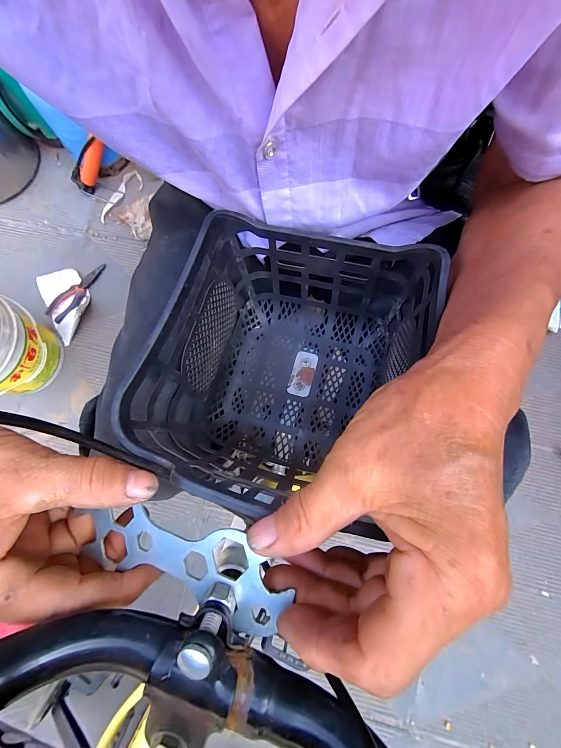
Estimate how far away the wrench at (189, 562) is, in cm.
15.5
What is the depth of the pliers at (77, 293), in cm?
78.6
